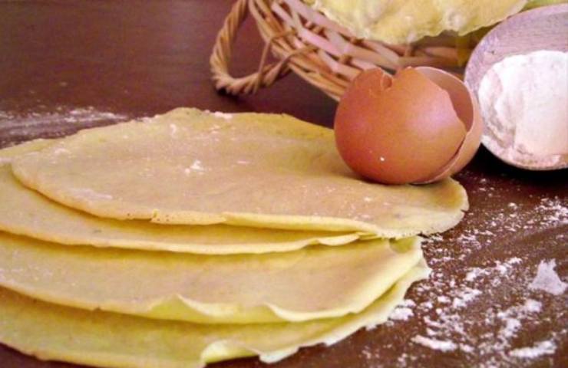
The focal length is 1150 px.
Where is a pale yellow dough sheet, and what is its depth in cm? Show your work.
Pixel: (230, 175)
Endpoints: (18, 157), (467, 203)
Span in pixels = sqrt((467 - 18)**2 + (203 - 157)**2) = 451 px
True span ~ 15.1 cm
Depth = focal length * true span / span in pixels = 1150 * 15.1 / 451 = 38.5 cm
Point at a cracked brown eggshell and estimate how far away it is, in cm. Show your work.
Pixel: (407, 126)
Endpoints: (335, 126), (480, 126)
Span in pixels = 480 - 335 = 145 px
True span ~ 4.9 cm
Depth = focal length * true span / span in pixels = 1150 * 4.9 / 145 = 38.9 cm
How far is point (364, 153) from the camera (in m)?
0.387
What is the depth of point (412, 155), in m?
0.384
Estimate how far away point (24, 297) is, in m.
0.326
